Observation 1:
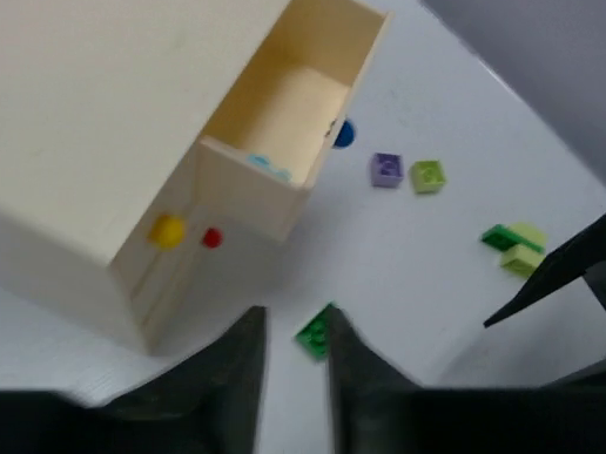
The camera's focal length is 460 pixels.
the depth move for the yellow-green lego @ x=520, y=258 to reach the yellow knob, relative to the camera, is closer
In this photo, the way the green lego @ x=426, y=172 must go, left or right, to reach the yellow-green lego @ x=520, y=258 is right.
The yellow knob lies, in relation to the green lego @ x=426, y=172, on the left side of it in the image.
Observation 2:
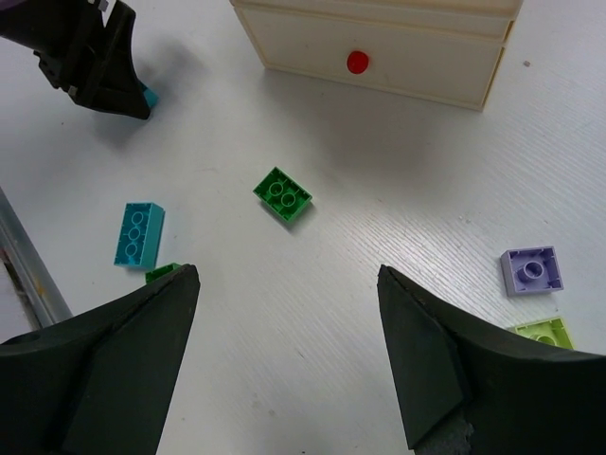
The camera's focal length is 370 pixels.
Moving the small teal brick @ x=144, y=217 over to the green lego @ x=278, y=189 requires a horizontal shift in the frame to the right.
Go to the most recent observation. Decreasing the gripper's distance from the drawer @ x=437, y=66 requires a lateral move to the right.
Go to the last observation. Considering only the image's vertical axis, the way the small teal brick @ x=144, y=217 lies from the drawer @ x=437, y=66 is down.
